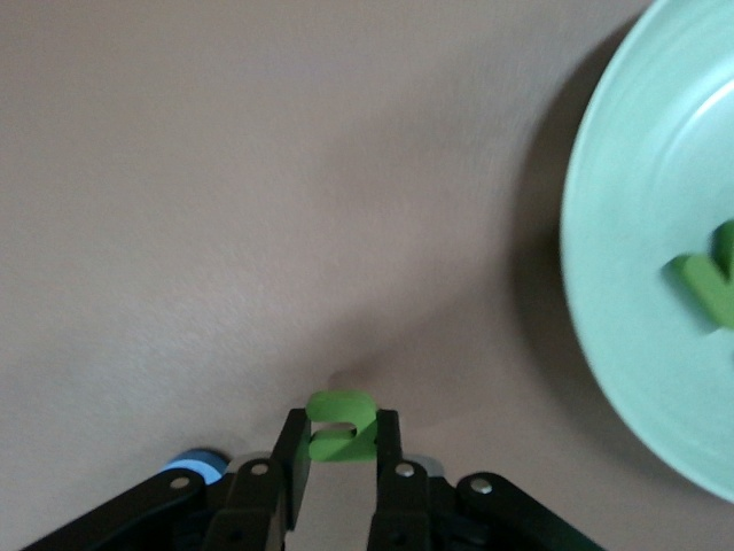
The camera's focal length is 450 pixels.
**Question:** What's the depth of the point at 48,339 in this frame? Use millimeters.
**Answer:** Approx. 172 millimeters

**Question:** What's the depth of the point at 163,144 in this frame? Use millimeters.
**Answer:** Approx. 162 millimeters

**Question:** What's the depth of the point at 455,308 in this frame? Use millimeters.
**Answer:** Approx. 165 millimeters

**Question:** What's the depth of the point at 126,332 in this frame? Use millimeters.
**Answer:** Approx. 171 millimeters

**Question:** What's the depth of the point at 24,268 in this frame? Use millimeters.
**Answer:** Approx. 169 millimeters

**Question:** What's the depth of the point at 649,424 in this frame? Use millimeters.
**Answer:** Approx. 145 millimeters

